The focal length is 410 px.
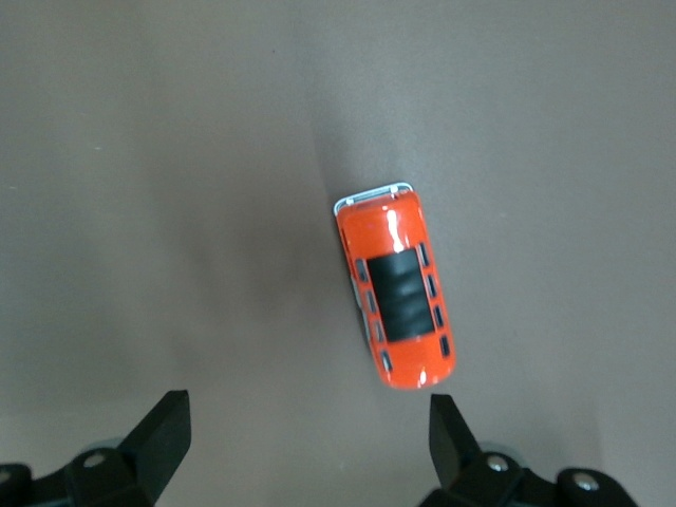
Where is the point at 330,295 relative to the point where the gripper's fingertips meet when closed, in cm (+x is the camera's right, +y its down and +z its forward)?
(0.4, -3.2, 11.8)

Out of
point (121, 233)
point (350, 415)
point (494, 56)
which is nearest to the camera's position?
point (494, 56)

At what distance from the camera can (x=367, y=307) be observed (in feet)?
0.778

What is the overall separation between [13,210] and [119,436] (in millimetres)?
178

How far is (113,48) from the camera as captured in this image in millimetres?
255

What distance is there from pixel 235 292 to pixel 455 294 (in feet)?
0.499

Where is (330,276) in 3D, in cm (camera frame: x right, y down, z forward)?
(-0.7, 1.4, 28.0)

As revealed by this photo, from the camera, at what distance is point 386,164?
0.265 m

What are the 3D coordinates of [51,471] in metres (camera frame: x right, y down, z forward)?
(-0.222, 0.166, 0.311)

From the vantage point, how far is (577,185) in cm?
26.6

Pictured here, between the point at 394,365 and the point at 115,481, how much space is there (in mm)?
165

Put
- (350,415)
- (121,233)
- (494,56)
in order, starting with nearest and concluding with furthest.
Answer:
(494,56) → (121,233) → (350,415)

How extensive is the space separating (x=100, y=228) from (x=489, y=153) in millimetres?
264

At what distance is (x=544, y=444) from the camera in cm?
30.1

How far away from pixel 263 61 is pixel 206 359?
20.5cm

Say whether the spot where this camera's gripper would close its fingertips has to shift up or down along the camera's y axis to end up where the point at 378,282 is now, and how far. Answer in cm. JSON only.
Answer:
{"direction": "up", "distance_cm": 4.4}

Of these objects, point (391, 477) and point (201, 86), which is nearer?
point (201, 86)

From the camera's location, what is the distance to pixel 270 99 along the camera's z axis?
0.259 m

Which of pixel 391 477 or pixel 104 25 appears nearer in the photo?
pixel 104 25

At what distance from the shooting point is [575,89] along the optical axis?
25.5 cm

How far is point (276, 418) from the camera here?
0.983 feet

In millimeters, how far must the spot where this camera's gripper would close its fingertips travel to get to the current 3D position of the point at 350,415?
148

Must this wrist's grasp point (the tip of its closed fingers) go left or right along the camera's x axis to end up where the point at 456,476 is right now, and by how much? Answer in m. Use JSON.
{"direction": "right", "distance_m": 0.042}

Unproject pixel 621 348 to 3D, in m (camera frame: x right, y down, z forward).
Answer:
(0.198, 0.066, 0.286)

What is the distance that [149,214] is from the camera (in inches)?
10.77

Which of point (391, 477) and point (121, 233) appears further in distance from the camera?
point (391, 477)

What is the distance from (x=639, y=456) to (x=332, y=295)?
25.9cm
